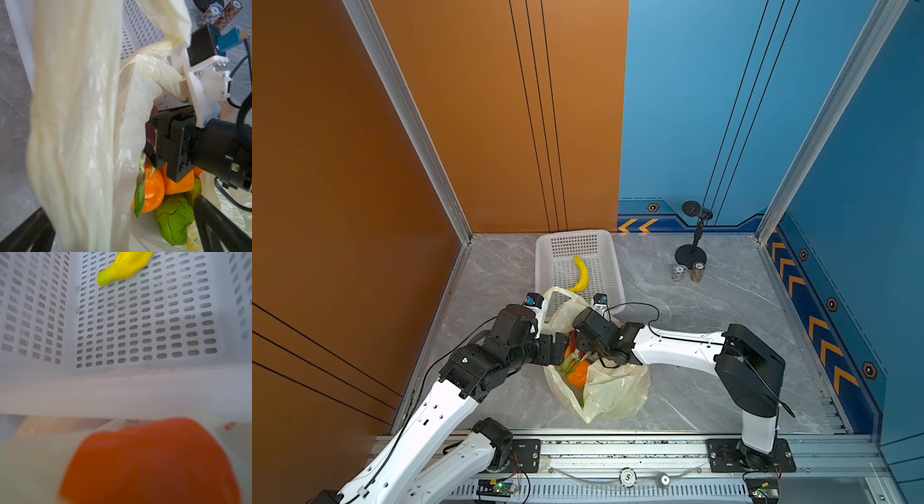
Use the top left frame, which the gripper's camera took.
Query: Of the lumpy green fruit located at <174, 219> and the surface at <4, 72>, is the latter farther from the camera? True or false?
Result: True
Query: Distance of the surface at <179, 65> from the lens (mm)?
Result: About 146 millimetres
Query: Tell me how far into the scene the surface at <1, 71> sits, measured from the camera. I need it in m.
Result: About 0.275 metres
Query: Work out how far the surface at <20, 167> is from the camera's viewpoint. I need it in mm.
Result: About 246 millimetres
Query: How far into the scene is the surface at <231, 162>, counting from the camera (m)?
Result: About 0.126 metres
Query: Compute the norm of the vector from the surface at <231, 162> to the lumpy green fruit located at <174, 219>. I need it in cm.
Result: About 15.1 centimetres
